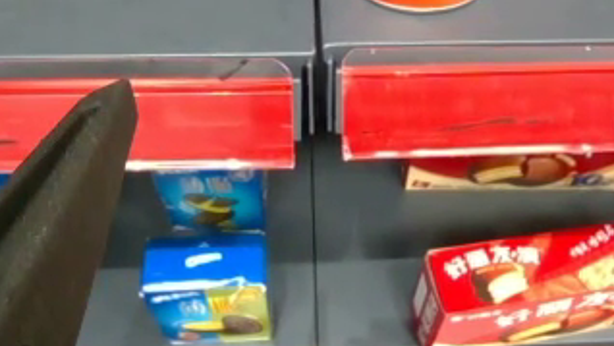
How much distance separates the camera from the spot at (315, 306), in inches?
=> 24.1 in
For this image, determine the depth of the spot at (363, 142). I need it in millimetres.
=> 264 mm
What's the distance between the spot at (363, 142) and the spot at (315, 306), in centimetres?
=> 37.6 cm
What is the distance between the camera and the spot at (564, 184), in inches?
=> 26.0 in
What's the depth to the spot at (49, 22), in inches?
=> 10.5 in
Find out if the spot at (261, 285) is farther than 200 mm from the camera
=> yep
